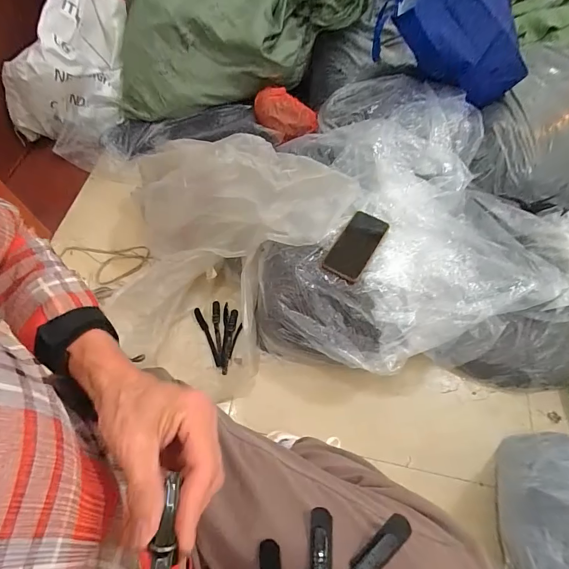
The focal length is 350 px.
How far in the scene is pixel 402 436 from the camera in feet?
2.373

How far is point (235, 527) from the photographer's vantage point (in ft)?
0.955

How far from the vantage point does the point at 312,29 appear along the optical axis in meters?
1.045

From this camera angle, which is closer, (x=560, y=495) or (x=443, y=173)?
(x=560, y=495)

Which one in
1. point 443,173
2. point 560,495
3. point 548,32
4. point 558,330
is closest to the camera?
point 560,495

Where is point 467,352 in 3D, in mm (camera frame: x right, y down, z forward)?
(327, 123, 659)

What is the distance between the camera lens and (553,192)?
878mm

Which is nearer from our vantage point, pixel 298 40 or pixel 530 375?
pixel 530 375

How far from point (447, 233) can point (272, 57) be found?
691 millimetres

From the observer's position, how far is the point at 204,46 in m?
0.866

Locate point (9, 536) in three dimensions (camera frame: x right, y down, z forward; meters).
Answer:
(-0.116, 0.106, 0.139)

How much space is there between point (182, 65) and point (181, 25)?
0.096 meters

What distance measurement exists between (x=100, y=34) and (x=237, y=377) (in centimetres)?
98.1

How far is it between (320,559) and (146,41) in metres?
1.118

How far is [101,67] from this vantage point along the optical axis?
1.005 meters

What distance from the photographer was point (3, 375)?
0.554 ft

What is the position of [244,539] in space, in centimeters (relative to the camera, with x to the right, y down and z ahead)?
(-3.4, 21.1, 28.7)

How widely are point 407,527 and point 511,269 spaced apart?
529 millimetres

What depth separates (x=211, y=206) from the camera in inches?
27.48

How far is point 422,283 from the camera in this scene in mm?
666

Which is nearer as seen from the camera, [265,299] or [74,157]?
[265,299]

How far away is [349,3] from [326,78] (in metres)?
0.194

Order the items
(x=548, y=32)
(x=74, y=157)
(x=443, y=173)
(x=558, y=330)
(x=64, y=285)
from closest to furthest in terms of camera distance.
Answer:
(x=64, y=285) < (x=558, y=330) < (x=443, y=173) < (x=74, y=157) < (x=548, y=32)
